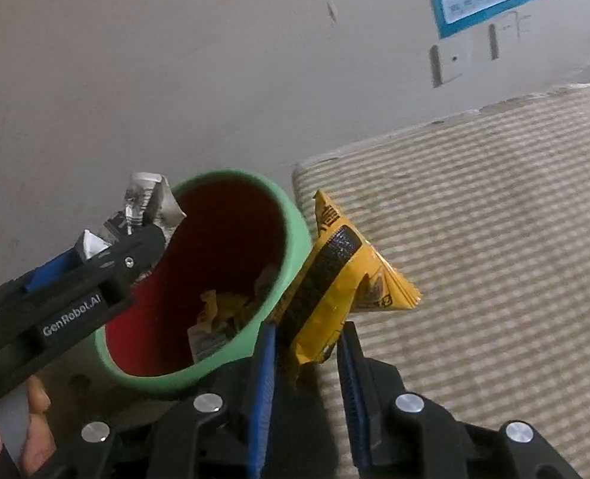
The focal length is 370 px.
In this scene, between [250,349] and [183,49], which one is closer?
[250,349]

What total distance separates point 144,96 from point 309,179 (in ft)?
0.857

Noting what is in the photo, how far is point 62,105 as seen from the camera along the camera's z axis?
1.272 feet

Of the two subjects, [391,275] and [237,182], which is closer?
[391,275]

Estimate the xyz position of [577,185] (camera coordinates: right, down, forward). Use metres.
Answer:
(0.254, -0.050, 0.256)

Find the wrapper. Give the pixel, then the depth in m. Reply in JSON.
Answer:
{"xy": [144, 201], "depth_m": 0.201}

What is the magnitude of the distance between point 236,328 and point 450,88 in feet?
1.990

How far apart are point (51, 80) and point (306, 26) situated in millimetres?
359

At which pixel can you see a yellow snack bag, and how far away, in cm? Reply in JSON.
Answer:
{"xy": [338, 278], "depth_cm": 10.9}

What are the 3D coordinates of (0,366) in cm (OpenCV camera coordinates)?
(-10.1, 4.3, 8.9)

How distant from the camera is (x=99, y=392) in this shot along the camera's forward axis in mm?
788

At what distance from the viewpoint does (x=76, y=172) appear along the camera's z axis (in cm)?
45.6

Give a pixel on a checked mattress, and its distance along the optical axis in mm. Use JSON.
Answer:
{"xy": [570, 231], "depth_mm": 238}

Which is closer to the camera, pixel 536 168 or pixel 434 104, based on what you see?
pixel 536 168

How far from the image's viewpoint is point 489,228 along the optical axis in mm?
272

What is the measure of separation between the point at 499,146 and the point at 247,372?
332mm

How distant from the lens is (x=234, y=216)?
1.389ft

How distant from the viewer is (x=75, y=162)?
44.6 centimetres

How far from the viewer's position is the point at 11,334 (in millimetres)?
94

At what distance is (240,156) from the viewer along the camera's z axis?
1.854 feet
